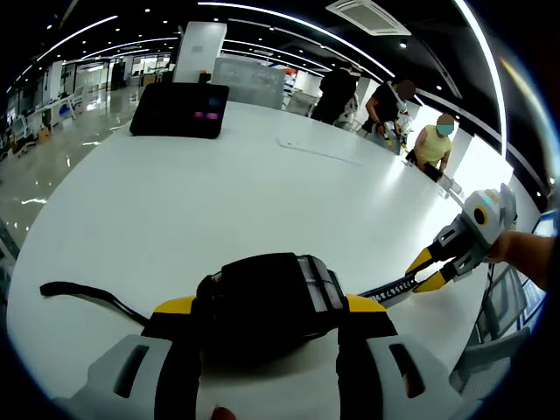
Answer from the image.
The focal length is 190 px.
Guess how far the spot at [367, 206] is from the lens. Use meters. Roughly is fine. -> Depth: 0.35 m.
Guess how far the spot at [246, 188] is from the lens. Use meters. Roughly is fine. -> Depth: 0.28 m.
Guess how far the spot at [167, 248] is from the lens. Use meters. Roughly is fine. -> Depth: 0.17 m.
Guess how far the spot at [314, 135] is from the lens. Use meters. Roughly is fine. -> Depth: 0.70 m.
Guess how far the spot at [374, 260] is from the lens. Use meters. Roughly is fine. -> Depth: 0.24 m.
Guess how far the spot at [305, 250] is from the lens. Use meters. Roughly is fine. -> Depth: 0.22 m.
